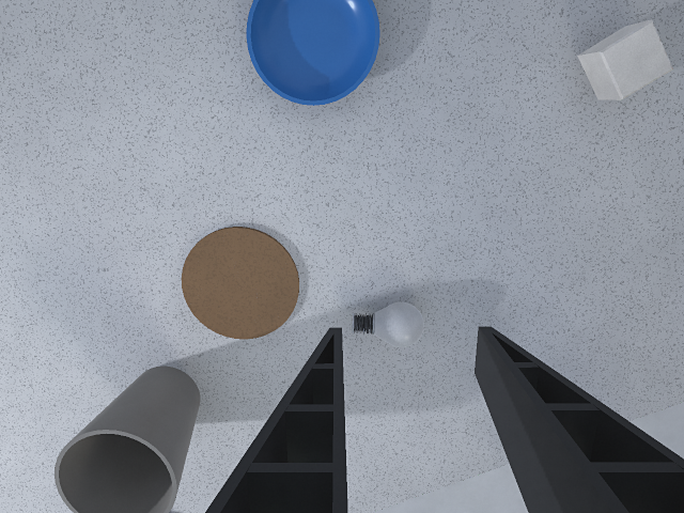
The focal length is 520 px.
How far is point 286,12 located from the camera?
354mm

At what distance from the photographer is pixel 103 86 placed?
1.221ft

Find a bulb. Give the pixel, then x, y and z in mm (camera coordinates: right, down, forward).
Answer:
[392,324], at (38, 51, 391)

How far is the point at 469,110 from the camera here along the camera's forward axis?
37.7 cm

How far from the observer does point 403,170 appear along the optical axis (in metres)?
0.39

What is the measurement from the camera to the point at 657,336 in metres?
0.43

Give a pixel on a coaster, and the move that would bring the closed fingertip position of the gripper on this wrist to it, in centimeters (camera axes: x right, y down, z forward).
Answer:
[241, 282], offset (-9.8, -0.4, 27.4)

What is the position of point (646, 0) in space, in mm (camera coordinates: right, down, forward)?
(202, -170, 356)

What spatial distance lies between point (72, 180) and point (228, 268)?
0.447ft

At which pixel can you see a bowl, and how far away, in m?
(313, 46), 0.360 m

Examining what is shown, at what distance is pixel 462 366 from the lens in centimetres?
43.6

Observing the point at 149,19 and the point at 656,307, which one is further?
the point at 656,307

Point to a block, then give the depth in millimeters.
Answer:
(625, 61), 335 millimeters

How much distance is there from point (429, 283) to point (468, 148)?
108 millimetres

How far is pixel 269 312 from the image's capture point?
1.374 feet

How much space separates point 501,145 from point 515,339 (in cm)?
15.6

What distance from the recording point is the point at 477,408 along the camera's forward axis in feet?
1.47

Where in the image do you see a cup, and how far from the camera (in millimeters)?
(125, 461), 404 millimeters

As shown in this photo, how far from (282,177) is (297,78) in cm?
7.2

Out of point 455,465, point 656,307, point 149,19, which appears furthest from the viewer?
point 455,465

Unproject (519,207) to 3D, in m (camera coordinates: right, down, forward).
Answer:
(0.133, -0.036, 0.397)
